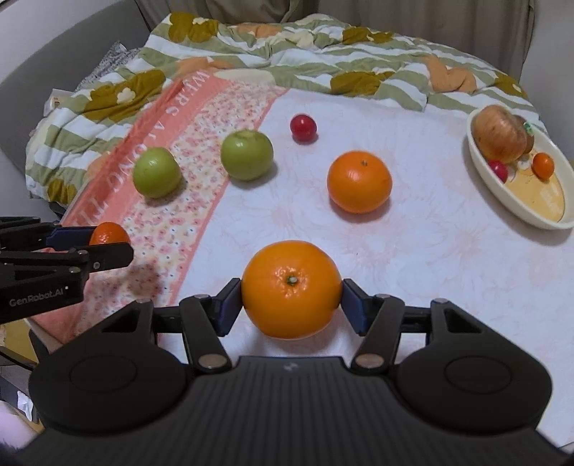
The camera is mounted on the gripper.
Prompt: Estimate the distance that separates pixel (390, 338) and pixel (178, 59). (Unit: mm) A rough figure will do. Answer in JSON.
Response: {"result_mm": 1099}

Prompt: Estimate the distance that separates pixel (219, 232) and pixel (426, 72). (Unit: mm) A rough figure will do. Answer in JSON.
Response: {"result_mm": 775}

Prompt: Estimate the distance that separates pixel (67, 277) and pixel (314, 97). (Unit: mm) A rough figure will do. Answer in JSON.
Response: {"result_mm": 366}

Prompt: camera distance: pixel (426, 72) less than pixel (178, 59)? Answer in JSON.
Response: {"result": true}

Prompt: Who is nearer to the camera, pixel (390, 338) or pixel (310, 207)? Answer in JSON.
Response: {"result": "pixel (390, 338)"}

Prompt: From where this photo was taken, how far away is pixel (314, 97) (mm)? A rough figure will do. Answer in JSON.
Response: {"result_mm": 360}

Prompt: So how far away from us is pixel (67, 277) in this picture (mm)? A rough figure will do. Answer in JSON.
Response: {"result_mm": 101}

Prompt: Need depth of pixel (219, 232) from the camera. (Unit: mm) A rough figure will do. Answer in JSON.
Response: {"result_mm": 243}

